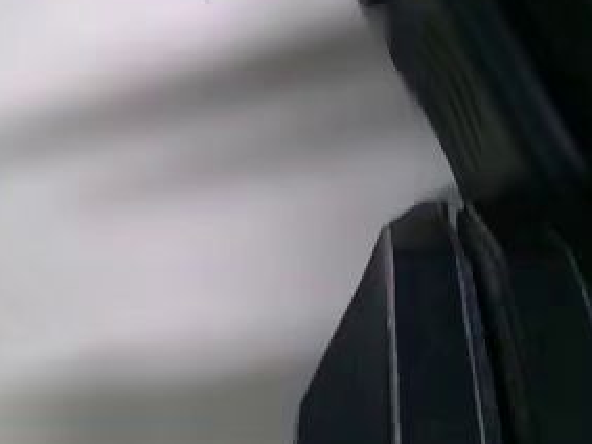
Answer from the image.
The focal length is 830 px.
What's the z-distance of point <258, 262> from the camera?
approx. 10.9 centimetres

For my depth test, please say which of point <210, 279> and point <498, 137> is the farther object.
point <210, 279>

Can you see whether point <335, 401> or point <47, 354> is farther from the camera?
point <47, 354>

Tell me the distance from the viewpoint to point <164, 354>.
approx. 10.6 centimetres

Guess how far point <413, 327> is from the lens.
approx. 6.8 centimetres

